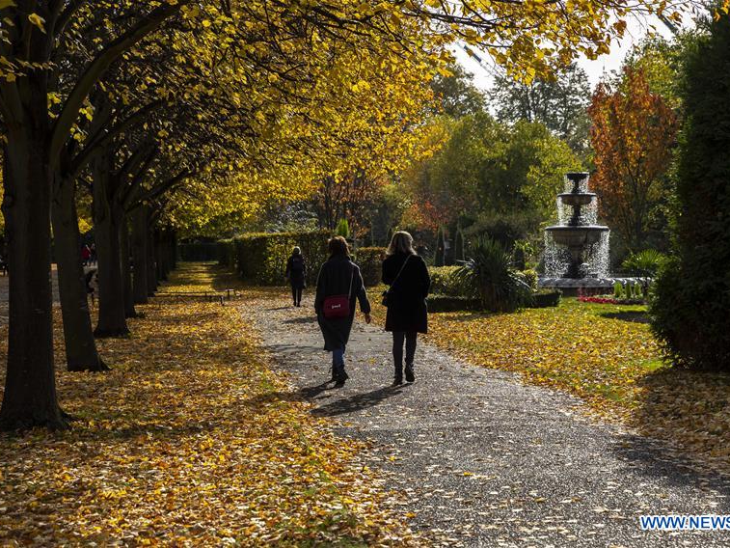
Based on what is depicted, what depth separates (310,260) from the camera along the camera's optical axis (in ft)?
112

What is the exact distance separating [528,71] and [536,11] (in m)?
0.59

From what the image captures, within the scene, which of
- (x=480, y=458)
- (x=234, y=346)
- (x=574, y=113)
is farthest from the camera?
(x=574, y=113)

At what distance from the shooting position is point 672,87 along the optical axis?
1136 centimetres

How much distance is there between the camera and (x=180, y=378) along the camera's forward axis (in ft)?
37.6

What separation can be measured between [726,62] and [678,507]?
7000 millimetres

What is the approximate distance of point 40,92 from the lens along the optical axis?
779 centimetres

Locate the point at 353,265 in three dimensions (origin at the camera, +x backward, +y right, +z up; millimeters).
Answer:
(-10765, -146, 103)

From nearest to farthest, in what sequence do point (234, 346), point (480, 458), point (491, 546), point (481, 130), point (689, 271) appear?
point (491, 546), point (480, 458), point (689, 271), point (234, 346), point (481, 130)

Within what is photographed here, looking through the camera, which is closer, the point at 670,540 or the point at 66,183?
the point at 670,540

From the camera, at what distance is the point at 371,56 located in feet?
31.1

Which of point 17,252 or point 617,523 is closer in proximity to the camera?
point 617,523

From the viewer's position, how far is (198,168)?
16.4 m

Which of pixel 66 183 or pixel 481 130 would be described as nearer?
pixel 66 183

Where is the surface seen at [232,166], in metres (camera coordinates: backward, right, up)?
(-15.56, -2.40, 1.96)

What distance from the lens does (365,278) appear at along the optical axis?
34782mm

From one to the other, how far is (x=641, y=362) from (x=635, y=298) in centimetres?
1122

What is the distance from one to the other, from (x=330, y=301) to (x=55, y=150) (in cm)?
400

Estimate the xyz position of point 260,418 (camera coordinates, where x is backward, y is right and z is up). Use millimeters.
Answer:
(-8570, -1044, -1445)

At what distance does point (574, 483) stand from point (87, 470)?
3567mm

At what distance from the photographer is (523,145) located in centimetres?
5437

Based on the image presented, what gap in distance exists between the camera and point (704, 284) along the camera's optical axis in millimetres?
10371

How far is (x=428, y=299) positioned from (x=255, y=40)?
12962 mm
